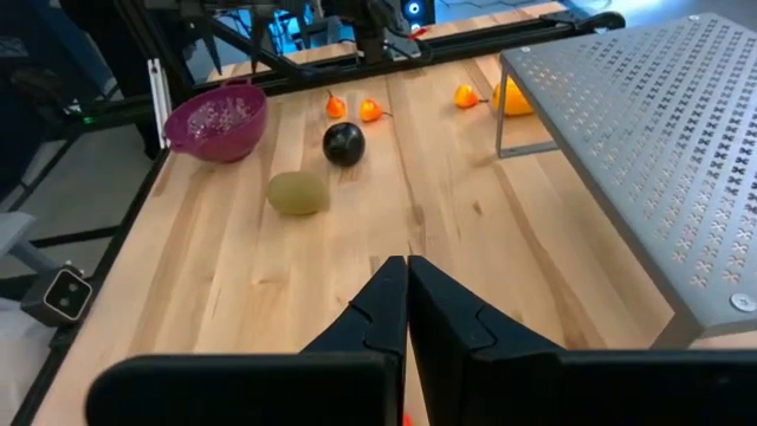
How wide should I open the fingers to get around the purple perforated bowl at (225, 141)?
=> 146 millimeters
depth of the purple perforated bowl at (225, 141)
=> 529 millimeters
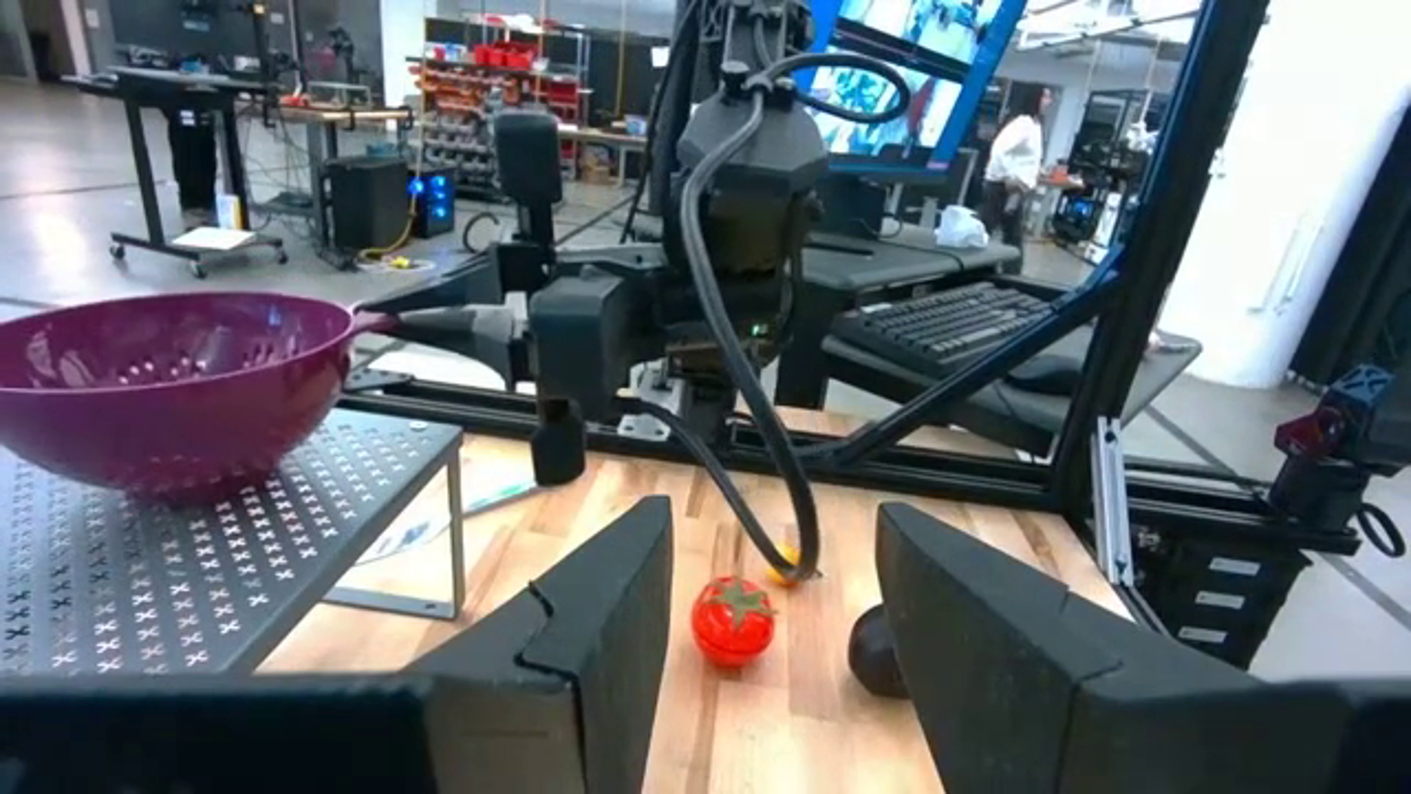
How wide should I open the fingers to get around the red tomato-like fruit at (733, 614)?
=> 49 millimeters
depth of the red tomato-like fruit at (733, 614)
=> 439 millimeters
